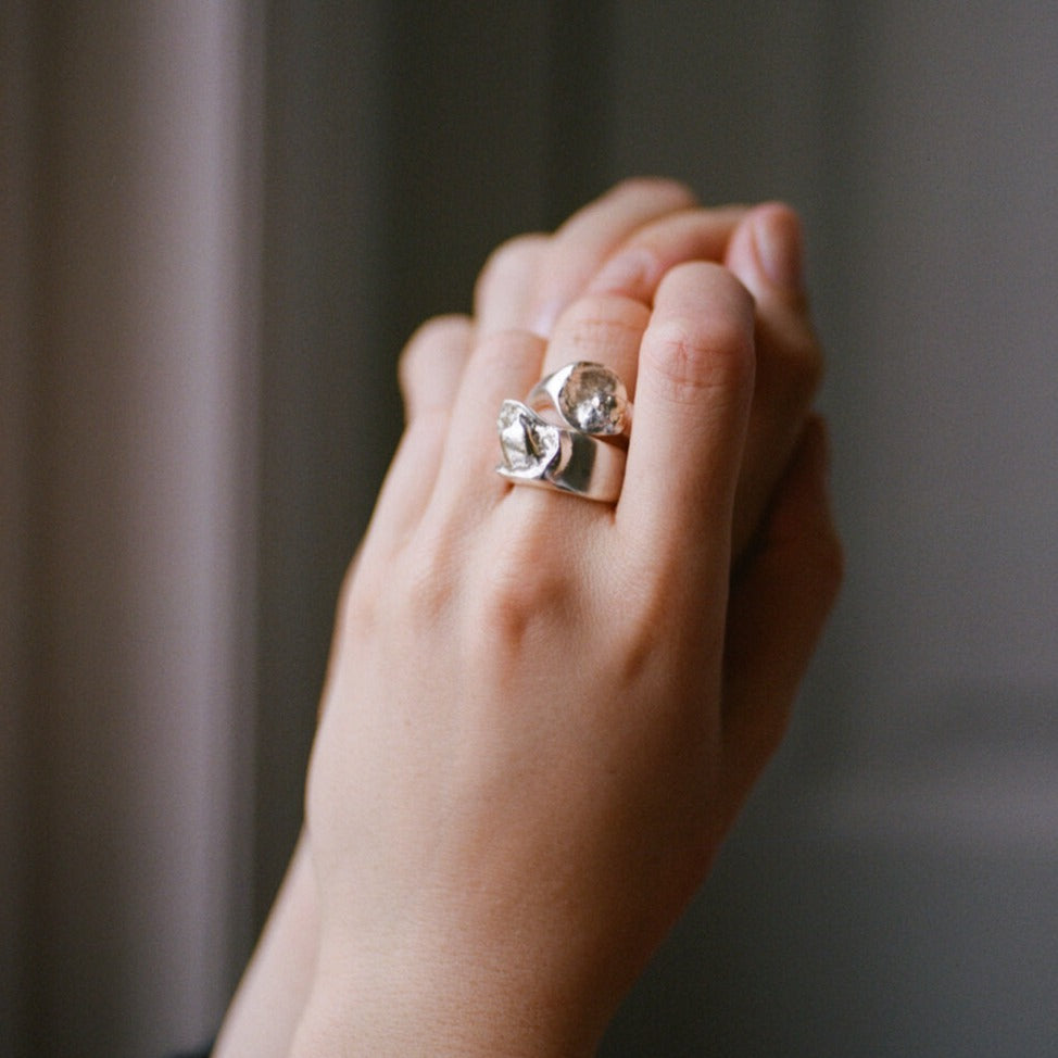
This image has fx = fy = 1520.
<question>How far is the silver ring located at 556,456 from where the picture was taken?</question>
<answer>24.0 centimeters</answer>
